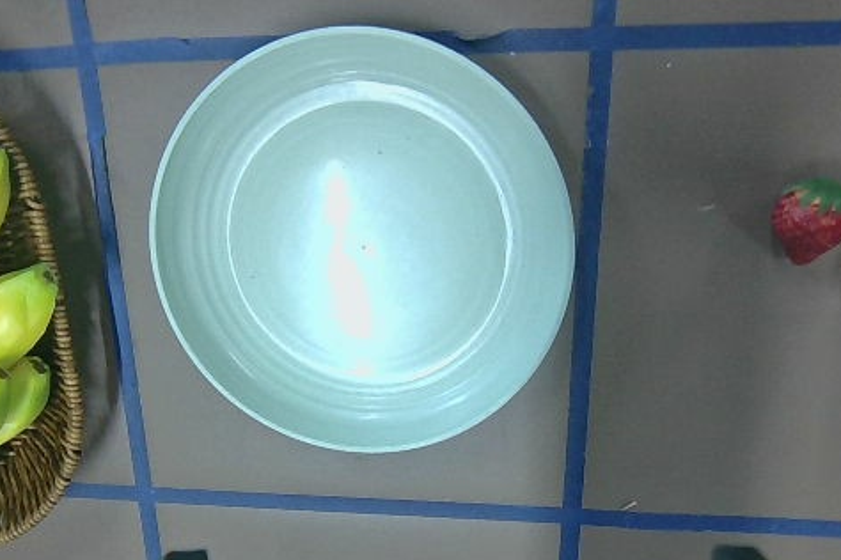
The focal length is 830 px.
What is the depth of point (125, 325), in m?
0.437
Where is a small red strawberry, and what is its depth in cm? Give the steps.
Location: (813, 215)
Edge pixels: (797, 182), (830, 249)
Size in the image = √((830 − 797)² + (249 − 182)²) = 75 px
Physical size ≈ 3.1 cm
Distance from the camera = focal length × physical size / size in the image = 830 × 3.1 / 75 = 34.3 cm
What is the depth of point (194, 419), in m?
0.451
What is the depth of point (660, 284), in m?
0.391
